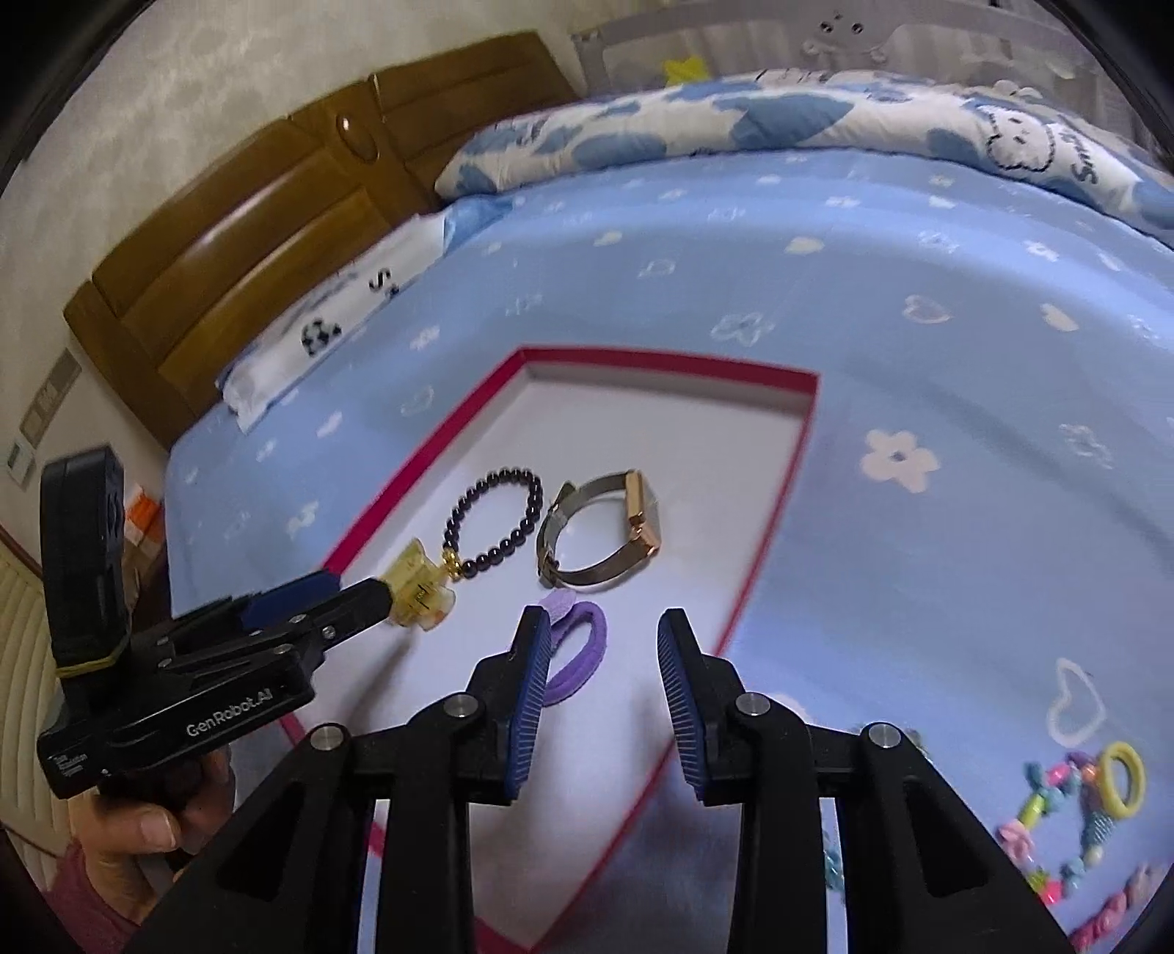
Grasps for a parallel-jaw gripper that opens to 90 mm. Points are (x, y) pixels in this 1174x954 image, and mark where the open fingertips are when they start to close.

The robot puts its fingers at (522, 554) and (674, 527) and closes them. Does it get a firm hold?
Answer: Yes

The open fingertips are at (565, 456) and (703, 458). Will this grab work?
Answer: No

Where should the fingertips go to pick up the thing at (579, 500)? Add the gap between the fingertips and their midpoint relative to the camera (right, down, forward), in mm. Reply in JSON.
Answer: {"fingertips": [[523, 569], [676, 489]], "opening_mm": 83, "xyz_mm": [2, 12, 215]}

